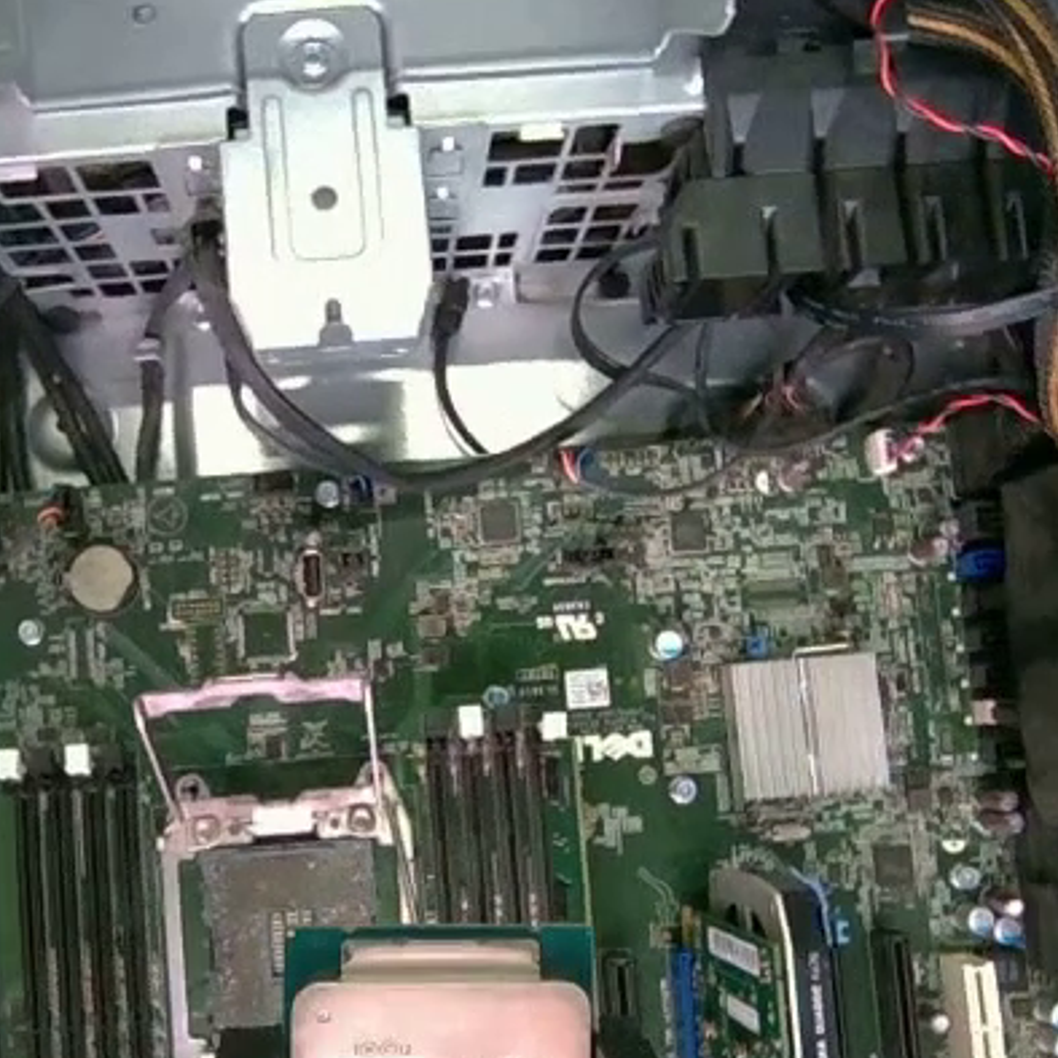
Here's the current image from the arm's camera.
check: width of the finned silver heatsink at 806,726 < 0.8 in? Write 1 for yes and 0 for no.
0
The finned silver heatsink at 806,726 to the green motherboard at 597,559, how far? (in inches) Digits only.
3.1
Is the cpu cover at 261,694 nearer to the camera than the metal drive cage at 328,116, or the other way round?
metal drive cage
